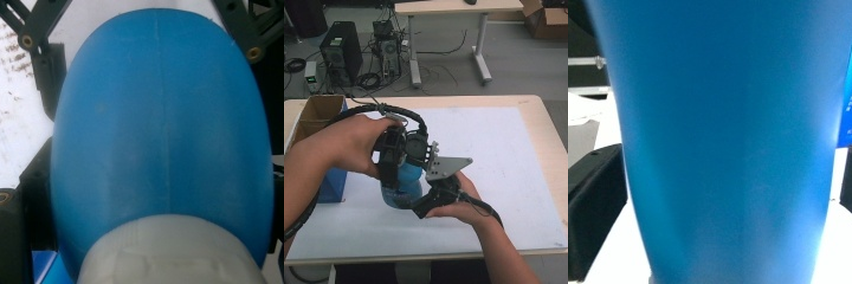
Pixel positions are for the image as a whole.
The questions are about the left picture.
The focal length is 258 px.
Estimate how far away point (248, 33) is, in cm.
9.2
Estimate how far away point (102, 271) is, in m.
0.052
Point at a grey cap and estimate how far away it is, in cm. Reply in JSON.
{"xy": [172, 251], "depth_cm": 5.2}
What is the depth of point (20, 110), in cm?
31.2
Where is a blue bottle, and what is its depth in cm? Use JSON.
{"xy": [160, 136], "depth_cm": 6.5}
